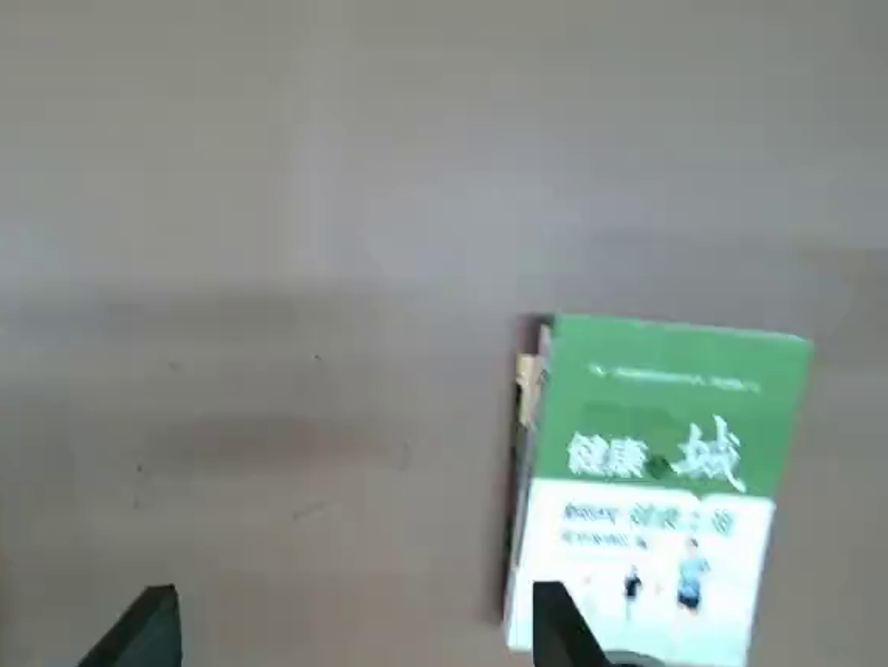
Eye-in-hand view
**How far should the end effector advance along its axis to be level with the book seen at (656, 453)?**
24.9 centimeters

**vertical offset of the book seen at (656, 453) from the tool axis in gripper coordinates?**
down: 2.8 centimeters

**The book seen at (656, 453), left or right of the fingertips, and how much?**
right: 18.5 centimeters

